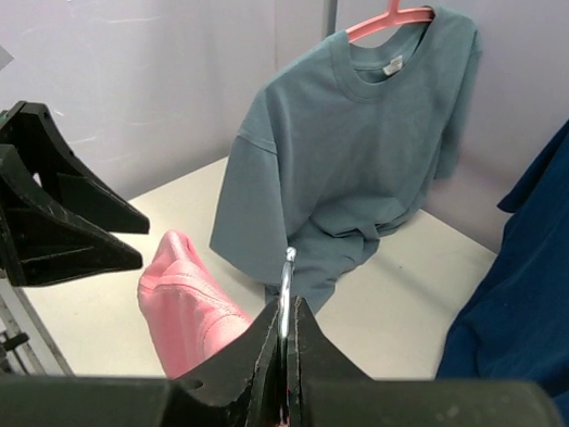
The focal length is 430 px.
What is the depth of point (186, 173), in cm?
100.7
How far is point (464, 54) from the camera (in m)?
0.664
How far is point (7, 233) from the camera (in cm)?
27.0
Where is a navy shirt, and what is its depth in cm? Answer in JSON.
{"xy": [556, 316], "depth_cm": 42.9}
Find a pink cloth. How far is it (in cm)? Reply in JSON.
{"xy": [193, 318], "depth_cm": 23.0}
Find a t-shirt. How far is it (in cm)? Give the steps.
Position in the image: (345, 139)
Opposite edges: (228, 261), (469, 19)
Apparent size = sqrt((469 - 228)^2 + (261 - 19)^2) = 342 px
True size ≈ 51.2 cm
Depth = focal length * true size / apparent size = 430 * 51.2 / 342 = 64.4 cm
